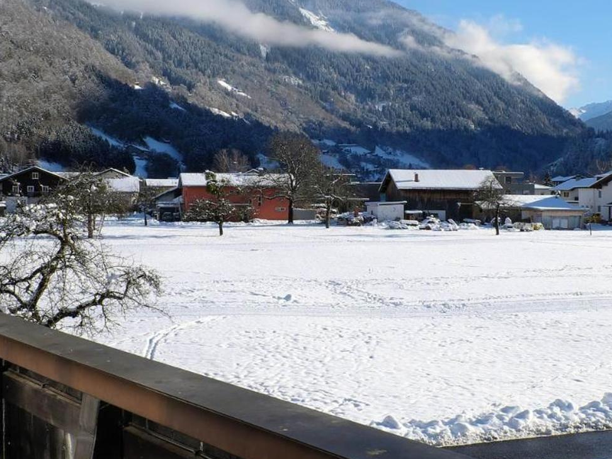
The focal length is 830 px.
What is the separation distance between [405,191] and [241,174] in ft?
49.4

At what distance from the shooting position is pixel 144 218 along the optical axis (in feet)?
208

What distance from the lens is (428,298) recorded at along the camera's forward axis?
22.1 metres

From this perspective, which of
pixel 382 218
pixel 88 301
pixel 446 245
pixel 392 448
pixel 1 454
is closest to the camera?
pixel 392 448

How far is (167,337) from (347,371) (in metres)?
4.34

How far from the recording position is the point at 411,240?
150 ft

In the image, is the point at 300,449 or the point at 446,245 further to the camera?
the point at 446,245

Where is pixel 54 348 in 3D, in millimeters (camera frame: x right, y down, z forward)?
(-710, 337, 2361)

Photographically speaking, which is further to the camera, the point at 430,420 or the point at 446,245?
the point at 446,245

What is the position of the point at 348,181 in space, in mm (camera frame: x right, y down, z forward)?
(3722, -4153, 71804)

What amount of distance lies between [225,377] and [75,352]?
1070cm

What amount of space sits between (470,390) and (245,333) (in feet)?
19.6

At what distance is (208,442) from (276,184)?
62686 millimetres

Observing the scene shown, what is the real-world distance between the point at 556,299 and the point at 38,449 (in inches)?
819

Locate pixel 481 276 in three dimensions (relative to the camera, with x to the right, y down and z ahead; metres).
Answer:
(5.96, 1.58, 27.67)

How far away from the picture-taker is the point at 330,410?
1062 cm

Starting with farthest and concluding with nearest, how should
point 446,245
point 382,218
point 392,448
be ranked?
point 382,218 > point 446,245 > point 392,448

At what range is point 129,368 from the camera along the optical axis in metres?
2.07

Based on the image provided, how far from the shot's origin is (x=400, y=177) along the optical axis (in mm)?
75547

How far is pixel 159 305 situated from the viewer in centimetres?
2026

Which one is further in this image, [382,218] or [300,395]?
[382,218]

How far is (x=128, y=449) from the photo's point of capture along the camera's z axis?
214 centimetres

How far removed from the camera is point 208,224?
199ft
